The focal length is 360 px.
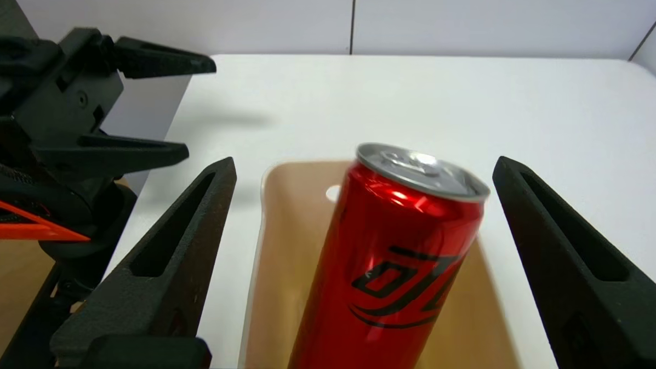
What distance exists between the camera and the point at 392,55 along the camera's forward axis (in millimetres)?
518

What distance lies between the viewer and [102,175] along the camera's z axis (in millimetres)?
208

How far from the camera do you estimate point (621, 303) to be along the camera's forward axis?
66mm

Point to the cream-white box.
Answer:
[286,248]

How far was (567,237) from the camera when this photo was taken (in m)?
0.086

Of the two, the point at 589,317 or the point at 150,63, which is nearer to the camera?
the point at 589,317

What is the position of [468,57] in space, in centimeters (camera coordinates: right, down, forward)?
(20.7, -18.7, 51.8)

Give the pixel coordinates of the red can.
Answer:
(395, 258)

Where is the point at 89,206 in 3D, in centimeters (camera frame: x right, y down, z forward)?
(-18.6, 1.7, 27.7)

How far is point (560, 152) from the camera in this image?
0.378 metres

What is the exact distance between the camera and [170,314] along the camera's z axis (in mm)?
71

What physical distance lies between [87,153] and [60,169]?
0.84 inches

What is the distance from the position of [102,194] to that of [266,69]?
272 millimetres

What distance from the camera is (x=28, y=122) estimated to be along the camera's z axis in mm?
194

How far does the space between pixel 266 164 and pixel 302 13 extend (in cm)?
22.8

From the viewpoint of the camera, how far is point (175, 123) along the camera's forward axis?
411 millimetres

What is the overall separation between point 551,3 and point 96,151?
1.785 ft

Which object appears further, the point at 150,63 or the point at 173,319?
the point at 150,63
